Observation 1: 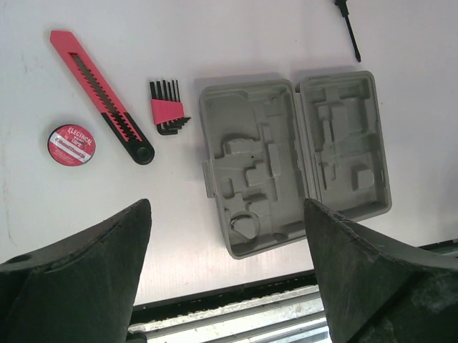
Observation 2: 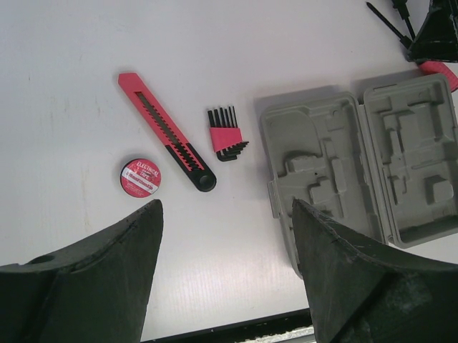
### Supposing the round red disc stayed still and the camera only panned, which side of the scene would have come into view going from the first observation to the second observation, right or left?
left

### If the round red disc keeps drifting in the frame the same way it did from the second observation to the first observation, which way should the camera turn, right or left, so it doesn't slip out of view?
left

